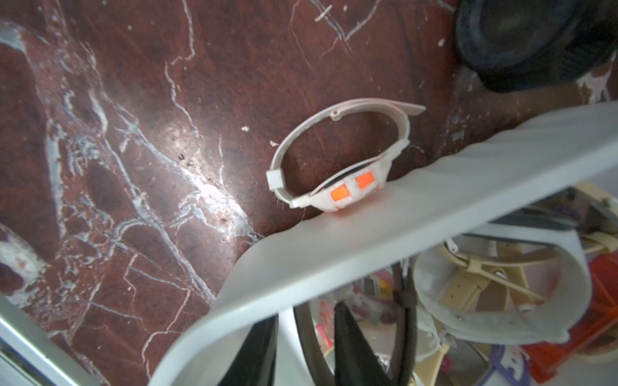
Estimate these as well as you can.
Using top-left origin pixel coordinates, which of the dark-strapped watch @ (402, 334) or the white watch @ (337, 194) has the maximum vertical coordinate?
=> the dark-strapped watch
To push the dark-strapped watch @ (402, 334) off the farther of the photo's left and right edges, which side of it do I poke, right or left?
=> right
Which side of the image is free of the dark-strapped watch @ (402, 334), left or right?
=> left
